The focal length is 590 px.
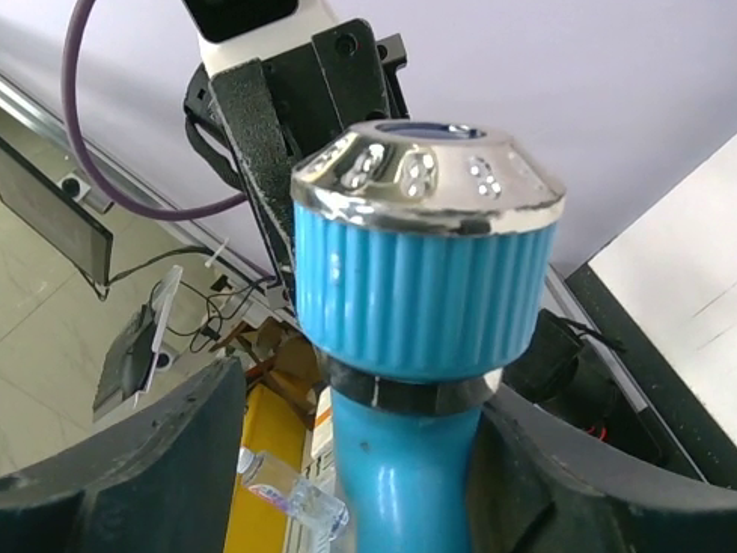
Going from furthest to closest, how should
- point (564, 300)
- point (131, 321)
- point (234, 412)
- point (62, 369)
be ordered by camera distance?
point (62, 369) → point (131, 321) → point (564, 300) → point (234, 412)

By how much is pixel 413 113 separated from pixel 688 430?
0.470 m

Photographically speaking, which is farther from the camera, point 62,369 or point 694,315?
point 62,369

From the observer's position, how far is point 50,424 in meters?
2.569

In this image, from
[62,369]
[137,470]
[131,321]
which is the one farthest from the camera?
[62,369]

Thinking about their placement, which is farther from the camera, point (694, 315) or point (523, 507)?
point (694, 315)

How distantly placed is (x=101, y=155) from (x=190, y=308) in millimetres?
248

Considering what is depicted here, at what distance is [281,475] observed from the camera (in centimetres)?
78.2

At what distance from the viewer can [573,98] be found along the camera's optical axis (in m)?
0.732

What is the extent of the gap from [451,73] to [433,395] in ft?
2.274

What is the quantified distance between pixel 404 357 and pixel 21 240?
12.310 ft

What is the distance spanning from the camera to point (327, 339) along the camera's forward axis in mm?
93

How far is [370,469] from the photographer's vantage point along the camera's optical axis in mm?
98

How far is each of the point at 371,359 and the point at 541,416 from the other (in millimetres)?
34

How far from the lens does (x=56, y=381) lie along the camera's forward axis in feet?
9.014

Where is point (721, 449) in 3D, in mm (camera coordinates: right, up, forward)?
(271, -134, 453)

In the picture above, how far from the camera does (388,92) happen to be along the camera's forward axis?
0.217 m

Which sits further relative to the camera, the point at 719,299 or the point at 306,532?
the point at 306,532

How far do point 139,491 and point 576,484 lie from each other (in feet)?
0.181

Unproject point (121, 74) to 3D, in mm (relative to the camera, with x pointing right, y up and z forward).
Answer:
(-315, 257, 743)

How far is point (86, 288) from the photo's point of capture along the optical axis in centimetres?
332.9

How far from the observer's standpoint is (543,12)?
0.694 metres

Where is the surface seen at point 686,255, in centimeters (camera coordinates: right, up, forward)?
(33.3, 2.2, 62.6)
